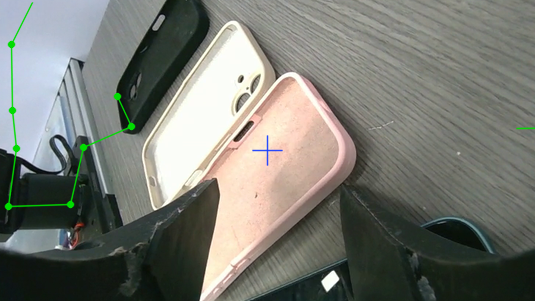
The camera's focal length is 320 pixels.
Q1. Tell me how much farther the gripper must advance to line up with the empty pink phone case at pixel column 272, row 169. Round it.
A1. 0.03m

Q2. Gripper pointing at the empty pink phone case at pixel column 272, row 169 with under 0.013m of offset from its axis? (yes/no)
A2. No

